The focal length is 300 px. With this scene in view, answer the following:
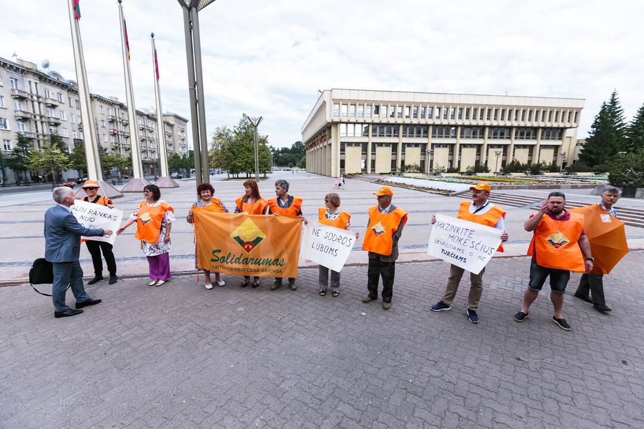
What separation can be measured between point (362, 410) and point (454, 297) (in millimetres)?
3030

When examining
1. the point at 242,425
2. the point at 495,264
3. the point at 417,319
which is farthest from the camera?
the point at 495,264

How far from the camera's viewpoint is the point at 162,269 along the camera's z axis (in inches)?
222

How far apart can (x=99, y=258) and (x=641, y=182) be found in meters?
26.1

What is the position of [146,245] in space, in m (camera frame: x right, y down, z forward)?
(-3.18, 0.57, 5.38)

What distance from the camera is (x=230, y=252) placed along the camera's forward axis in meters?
5.45

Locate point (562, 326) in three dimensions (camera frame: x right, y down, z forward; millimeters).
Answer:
(3377, 1571, 4180)

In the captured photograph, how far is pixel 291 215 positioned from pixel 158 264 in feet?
8.85

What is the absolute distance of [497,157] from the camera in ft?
218

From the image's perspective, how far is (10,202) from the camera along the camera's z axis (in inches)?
719

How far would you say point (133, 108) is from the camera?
2417 cm

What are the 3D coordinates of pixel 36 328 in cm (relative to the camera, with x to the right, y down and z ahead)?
(-395, 157, 411)

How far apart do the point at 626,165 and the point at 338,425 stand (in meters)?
25.0

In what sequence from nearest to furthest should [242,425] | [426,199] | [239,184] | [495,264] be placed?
1. [242,425]
2. [495,264]
3. [426,199]
4. [239,184]

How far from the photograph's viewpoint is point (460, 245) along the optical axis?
14.6 ft

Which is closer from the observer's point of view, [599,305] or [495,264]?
[599,305]

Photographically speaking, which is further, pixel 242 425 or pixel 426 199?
pixel 426 199

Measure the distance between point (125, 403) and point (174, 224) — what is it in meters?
9.12

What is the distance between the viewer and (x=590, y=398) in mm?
2926

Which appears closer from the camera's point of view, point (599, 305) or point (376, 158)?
point (599, 305)

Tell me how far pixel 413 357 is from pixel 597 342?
8.24 feet

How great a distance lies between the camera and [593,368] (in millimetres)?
3363

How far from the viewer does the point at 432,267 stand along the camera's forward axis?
6.66m
